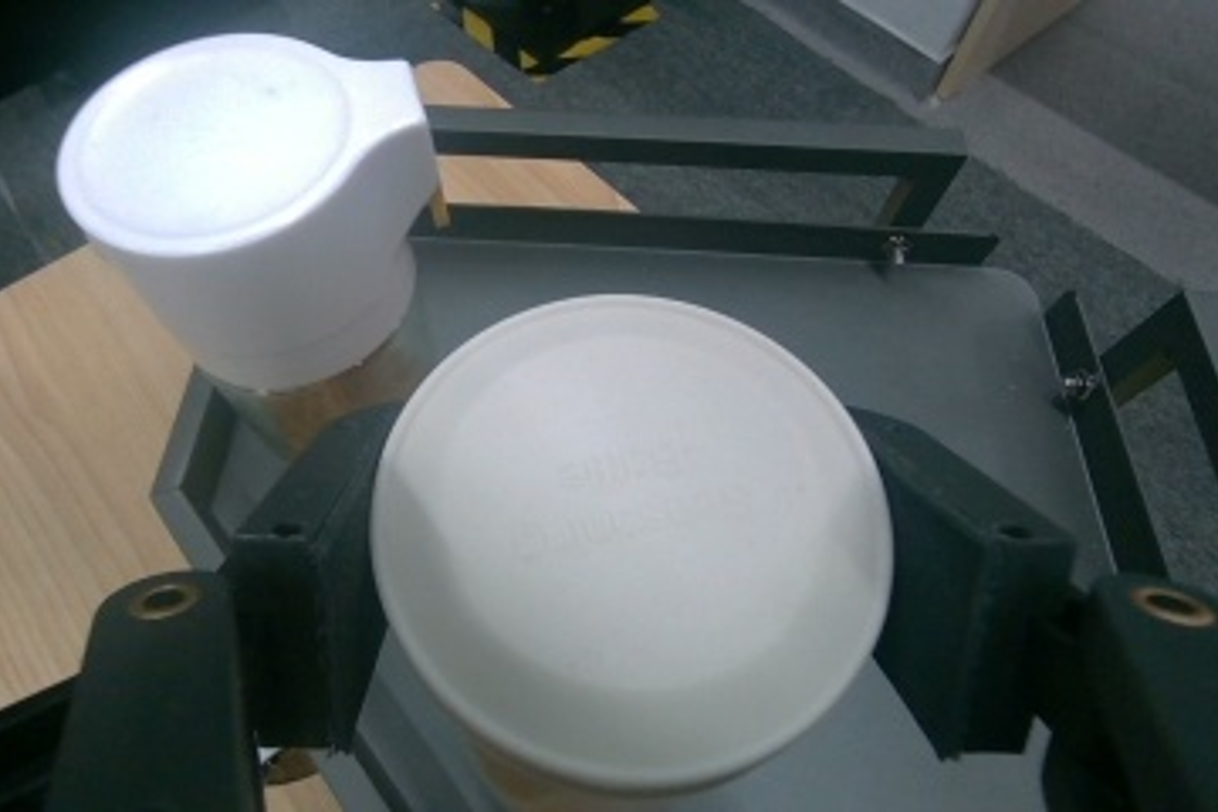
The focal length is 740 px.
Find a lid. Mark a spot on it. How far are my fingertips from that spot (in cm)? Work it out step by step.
Where the fingertips would meet: pixel (605, 451), depth ≈ 11.2 cm
Lid: pixel (634, 529), depth ≈ 8.5 cm
Forward = object depth − fingertip depth = 8.5 − 11.2 = -2.7 cm
Right of the fingertips ≈ 0.1 cm
Down from the fingertips ≈ 0.7 cm
Distance = √(forward² + right² + down²) = √((-2.7)² + 0.1² + 0.7²) = 2.8 cm
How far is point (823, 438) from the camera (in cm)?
9.0
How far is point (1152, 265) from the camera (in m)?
1.363
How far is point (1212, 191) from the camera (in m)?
1.447
